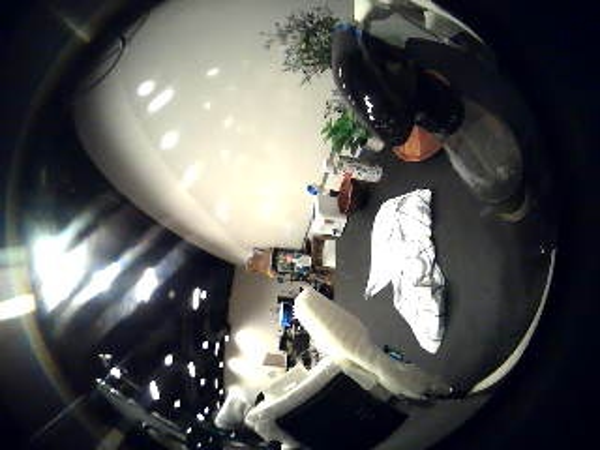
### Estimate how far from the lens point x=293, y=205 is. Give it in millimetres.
1290

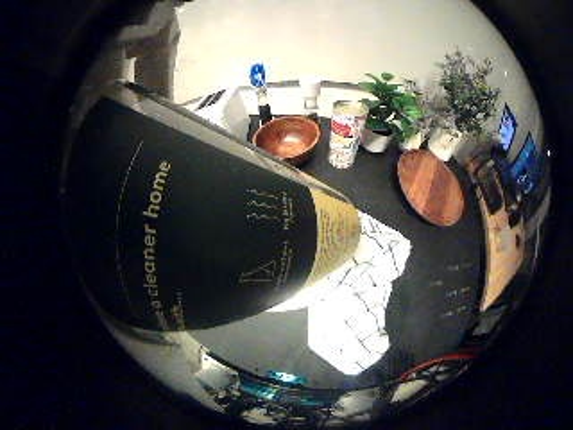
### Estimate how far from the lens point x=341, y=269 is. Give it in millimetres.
212

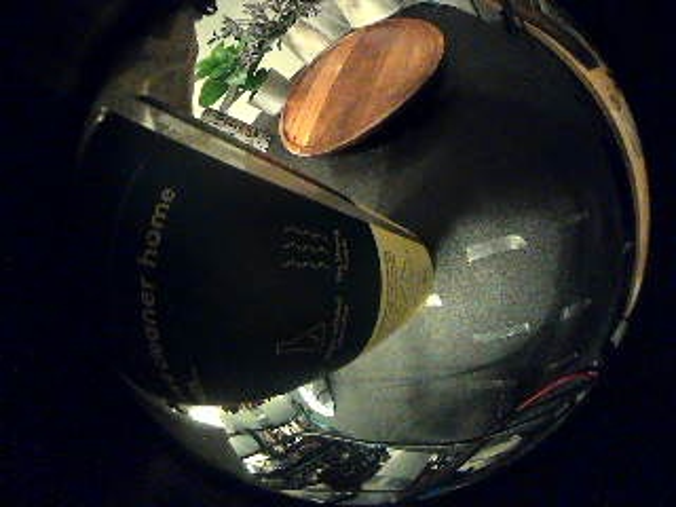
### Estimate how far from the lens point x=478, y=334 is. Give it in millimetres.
86

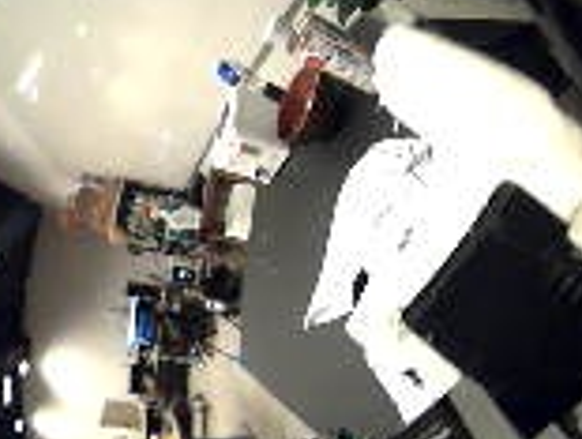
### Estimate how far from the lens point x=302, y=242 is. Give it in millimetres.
630

